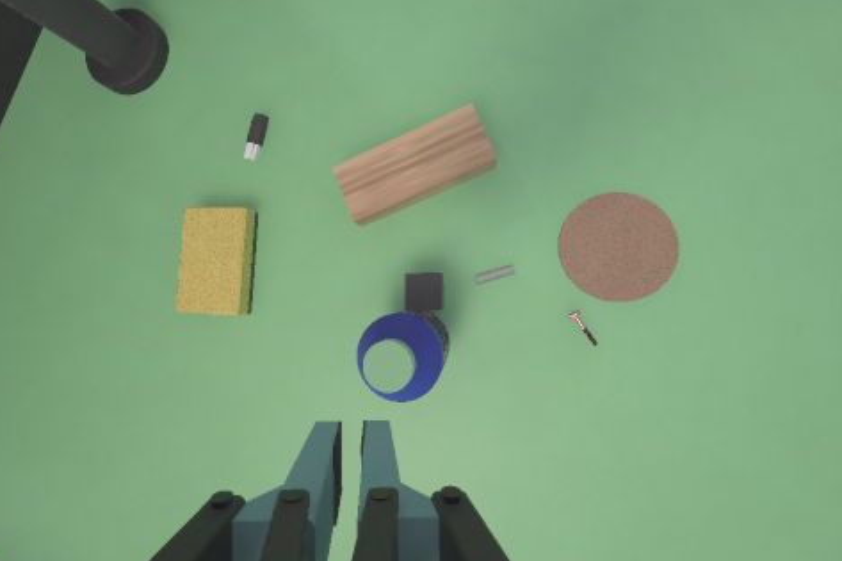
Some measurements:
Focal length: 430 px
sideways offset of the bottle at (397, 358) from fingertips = Right by 19 mm.
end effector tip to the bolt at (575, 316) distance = 267 mm.
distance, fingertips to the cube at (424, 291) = 222 mm.
